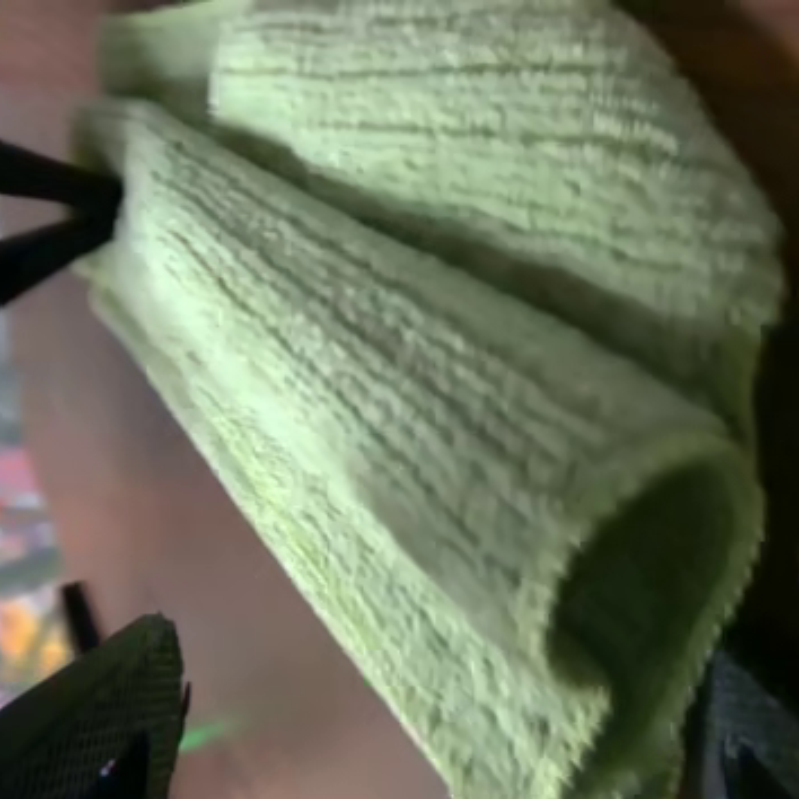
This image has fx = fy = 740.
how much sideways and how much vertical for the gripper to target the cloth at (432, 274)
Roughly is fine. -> Move 0 inches right and 2 inches up.
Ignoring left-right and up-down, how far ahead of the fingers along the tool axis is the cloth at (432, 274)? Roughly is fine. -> Close to 1 inch.
